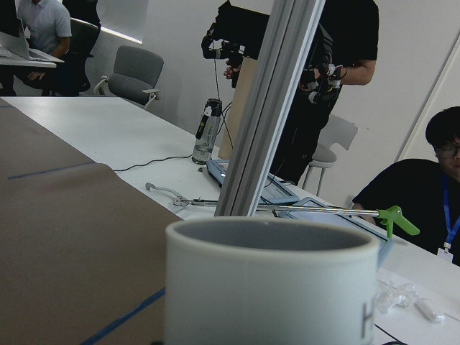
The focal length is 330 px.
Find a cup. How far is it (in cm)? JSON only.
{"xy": [251, 280], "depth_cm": 10.8}
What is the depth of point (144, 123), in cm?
148.2
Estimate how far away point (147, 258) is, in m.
0.542
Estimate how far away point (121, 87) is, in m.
2.741
